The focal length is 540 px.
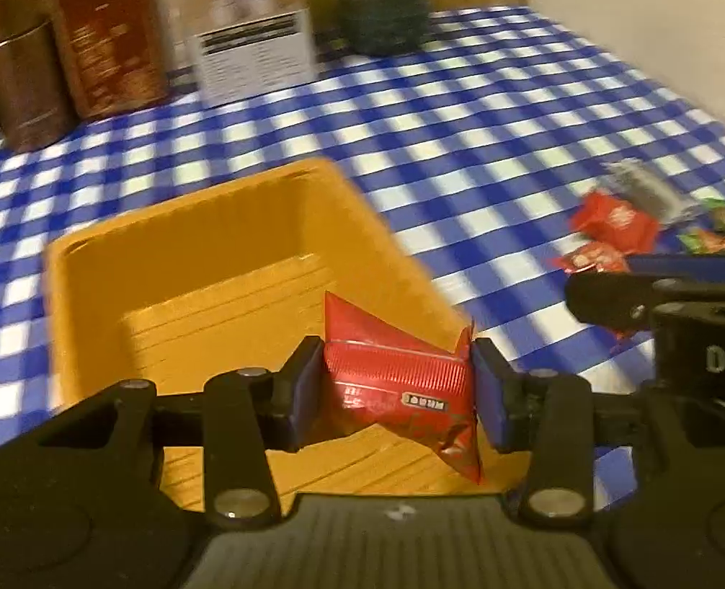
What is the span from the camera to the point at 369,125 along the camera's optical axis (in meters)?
0.522

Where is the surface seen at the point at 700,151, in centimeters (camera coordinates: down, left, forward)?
(-13.9, -34.9, 46.4)

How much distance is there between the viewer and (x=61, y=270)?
308mm

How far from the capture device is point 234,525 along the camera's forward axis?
63mm

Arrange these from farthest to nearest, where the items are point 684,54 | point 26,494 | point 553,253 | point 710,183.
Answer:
point 684,54, point 710,183, point 553,253, point 26,494

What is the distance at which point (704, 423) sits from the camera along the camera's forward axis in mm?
78

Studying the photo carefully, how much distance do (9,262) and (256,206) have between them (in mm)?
245

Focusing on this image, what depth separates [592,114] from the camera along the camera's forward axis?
1.700ft

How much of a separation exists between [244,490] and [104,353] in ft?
0.925

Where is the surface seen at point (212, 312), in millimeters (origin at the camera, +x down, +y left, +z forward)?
(14, 106, 370)

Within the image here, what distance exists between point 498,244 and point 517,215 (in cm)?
3.8

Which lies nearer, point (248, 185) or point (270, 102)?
point (248, 185)

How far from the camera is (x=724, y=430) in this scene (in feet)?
0.243

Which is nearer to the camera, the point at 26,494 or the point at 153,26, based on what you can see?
the point at 26,494

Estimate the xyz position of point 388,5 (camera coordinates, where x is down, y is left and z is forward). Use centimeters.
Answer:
(-34.3, -2.7, 57.7)

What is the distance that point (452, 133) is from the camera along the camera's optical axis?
0.502 meters

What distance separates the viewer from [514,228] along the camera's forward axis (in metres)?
0.408

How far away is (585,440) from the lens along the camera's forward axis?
7.7 cm

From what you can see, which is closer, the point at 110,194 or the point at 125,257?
the point at 125,257

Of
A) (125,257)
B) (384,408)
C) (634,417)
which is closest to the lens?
(634,417)

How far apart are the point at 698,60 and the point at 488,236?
37.6cm

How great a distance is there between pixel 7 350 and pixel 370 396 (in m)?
0.337

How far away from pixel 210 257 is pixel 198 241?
0.049ft
